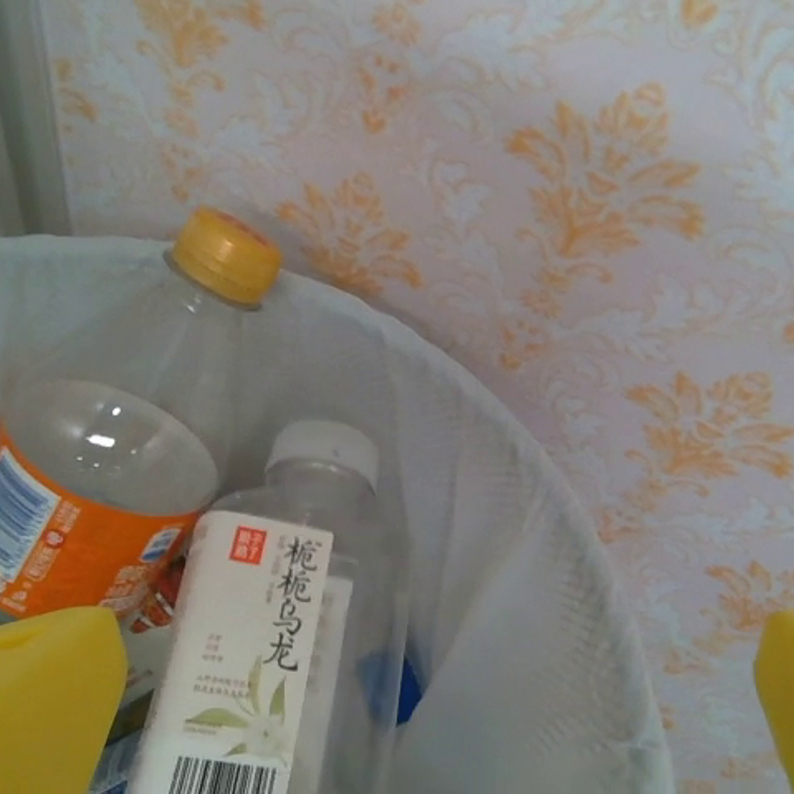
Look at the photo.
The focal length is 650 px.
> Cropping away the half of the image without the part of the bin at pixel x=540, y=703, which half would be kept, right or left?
right
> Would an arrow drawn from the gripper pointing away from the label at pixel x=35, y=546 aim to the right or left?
right
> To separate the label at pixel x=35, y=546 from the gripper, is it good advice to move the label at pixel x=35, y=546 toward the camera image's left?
yes
